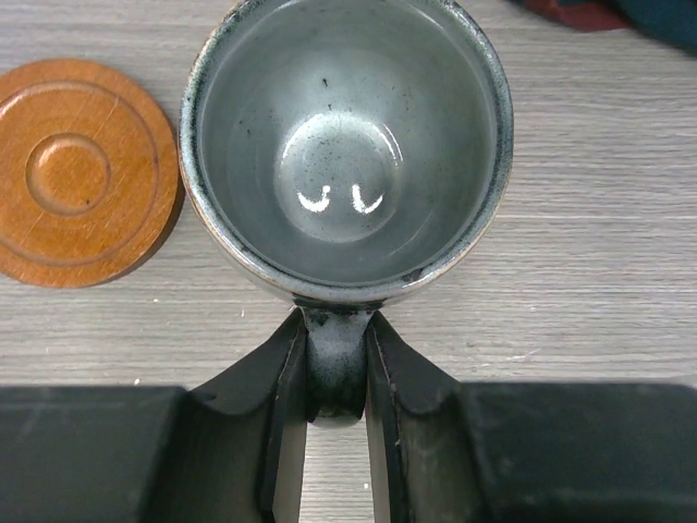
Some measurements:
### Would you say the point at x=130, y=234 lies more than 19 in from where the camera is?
no

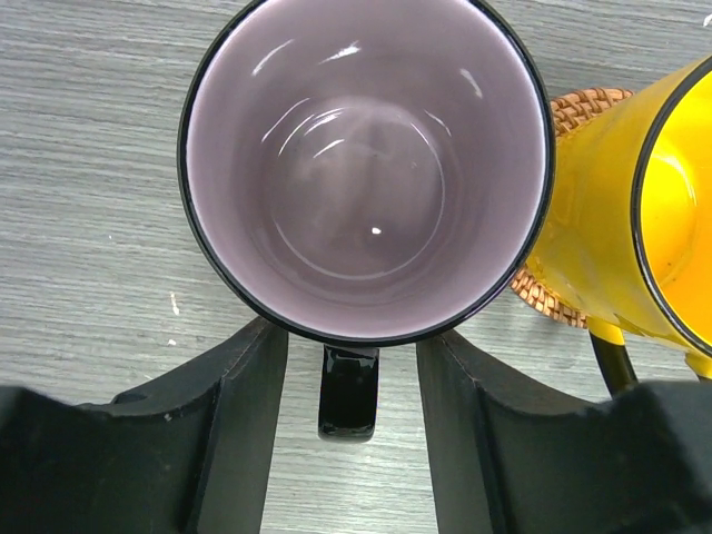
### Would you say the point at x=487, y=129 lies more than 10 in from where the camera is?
no

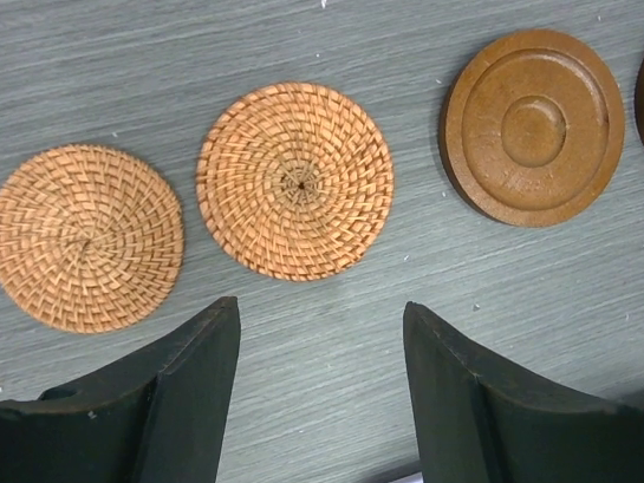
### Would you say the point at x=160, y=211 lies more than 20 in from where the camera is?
no

